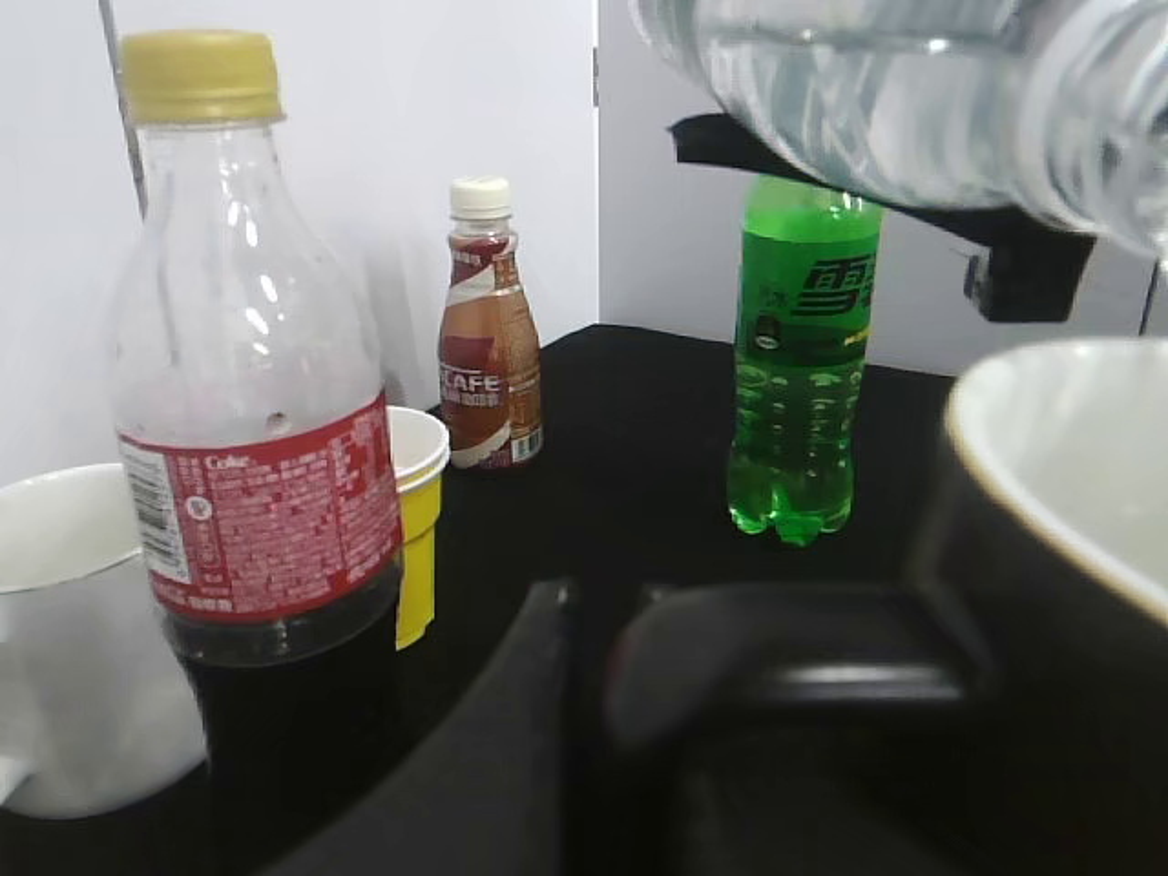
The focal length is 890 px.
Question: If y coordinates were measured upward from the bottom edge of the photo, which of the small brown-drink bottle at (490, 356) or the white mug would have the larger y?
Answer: The small brown-drink bottle

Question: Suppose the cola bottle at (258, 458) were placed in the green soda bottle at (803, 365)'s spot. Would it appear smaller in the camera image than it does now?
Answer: Yes

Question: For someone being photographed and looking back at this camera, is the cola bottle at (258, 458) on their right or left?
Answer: Right

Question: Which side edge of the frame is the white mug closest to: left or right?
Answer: Left

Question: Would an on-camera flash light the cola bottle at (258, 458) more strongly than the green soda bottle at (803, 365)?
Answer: Yes

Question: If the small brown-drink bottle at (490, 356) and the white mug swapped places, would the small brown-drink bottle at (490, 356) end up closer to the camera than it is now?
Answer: Yes

